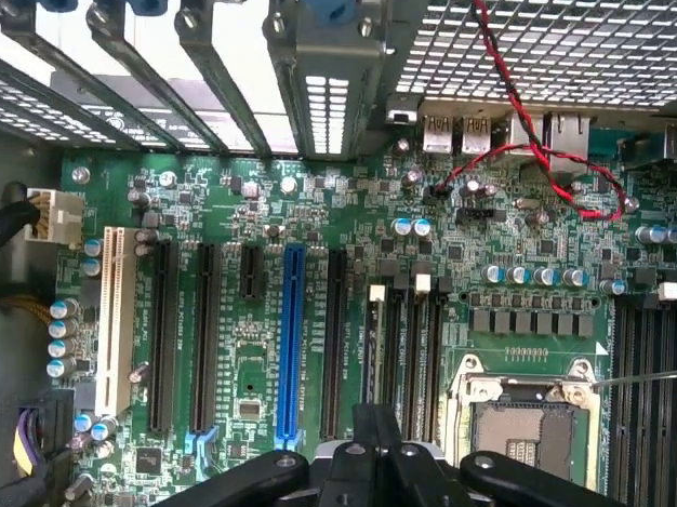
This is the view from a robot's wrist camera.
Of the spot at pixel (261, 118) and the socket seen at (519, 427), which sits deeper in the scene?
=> The socket seen at (519, 427).
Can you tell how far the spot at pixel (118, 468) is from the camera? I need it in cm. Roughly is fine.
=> 20 cm.
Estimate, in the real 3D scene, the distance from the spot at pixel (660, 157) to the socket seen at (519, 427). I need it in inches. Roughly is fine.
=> 6 in.
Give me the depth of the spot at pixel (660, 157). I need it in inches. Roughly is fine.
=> 7 in.
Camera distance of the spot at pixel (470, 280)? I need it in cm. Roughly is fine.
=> 21 cm.
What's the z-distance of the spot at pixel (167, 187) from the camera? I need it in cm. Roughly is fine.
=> 21 cm.
